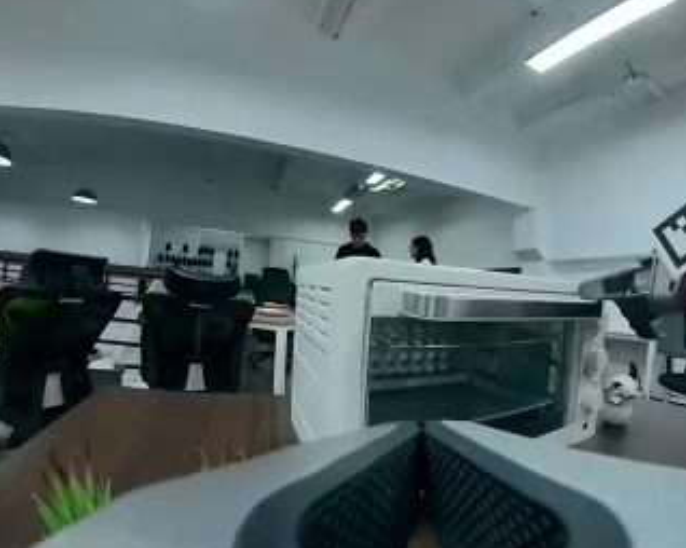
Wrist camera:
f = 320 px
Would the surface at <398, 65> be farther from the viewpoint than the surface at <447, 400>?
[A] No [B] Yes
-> [B] Yes
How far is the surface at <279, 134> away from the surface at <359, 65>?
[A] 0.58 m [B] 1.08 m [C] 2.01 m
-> [B] 1.08 m
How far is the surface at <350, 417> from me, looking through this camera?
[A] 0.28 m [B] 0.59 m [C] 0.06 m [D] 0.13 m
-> [A] 0.28 m
